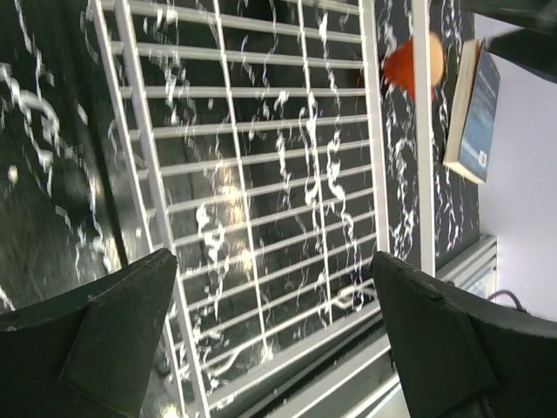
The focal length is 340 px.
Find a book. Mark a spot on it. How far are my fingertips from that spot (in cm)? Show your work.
Where the fingertips would meet: at (275, 256), depth ≈ 14.9 cm
Book: at (477, 113), depth ≈ 57.6 cm
Ahead = object depth - fingertip depth = 57.6 - 14.9 = 42.7 cm
Right of the fingertips ≈ 34.0 cm
Down from the fingertips ≈ -18.8 cm
Distance = √(ahead² + right² + down²) = √(42.7² + 34.0² + (-18.8)²) = 57.7 cm
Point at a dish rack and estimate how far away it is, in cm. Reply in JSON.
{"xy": [261, 174], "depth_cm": 34.0}
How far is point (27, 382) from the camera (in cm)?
6.1
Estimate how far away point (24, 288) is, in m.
0.228
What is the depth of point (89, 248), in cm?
25.0
